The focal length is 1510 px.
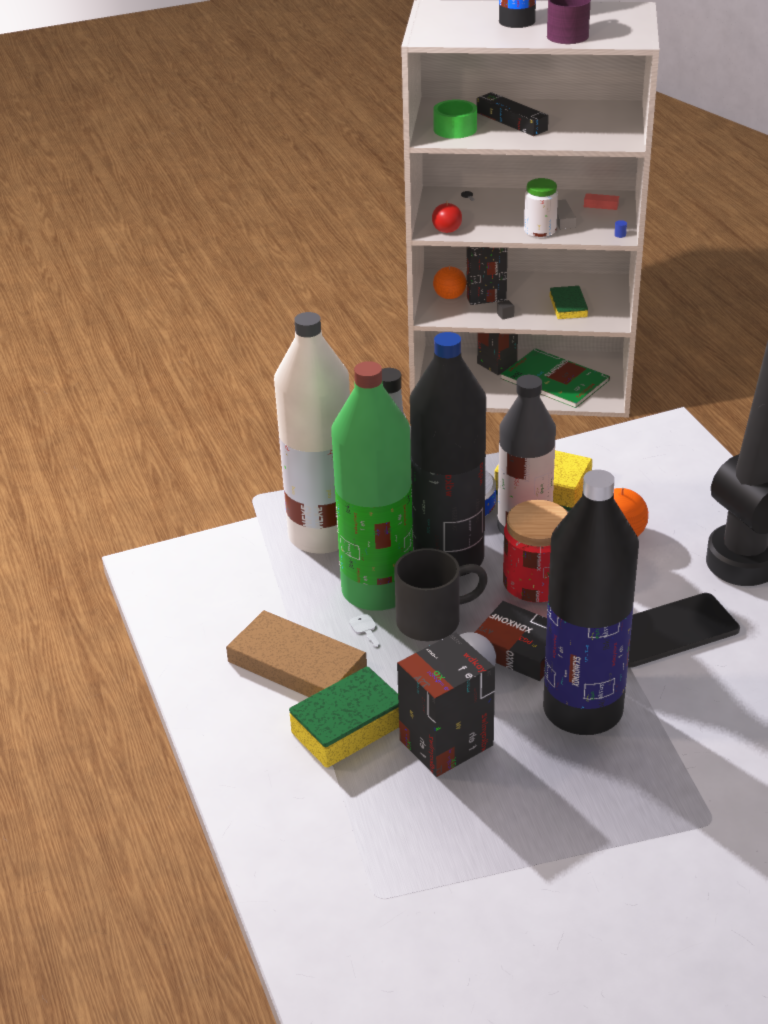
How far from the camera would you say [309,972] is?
1402mm

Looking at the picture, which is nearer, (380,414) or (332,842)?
(332,842)

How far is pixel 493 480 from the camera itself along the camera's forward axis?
6.357 feet

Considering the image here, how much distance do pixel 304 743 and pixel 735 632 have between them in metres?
0.515

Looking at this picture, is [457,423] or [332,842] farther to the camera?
[457,423]

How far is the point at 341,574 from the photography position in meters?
1.803

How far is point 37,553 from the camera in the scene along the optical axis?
10.524ft

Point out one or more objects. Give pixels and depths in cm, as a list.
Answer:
- box [293,654]: 170.5 cm
- mug [431,604]: 171.8 cm

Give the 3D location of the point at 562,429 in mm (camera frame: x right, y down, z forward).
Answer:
(414, -191, 3510)

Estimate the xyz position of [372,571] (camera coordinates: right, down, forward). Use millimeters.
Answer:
(-13, 69, 1760)

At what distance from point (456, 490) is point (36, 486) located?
6.074ft

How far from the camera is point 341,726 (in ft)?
5.239

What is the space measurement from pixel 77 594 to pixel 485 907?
5.937 ft

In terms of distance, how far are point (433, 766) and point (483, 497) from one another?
0.365 meters

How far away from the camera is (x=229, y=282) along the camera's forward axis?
13.481 feet

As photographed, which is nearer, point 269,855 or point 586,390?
point 269,855

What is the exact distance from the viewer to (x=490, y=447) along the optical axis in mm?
3462

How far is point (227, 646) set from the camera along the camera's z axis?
5.641 feet
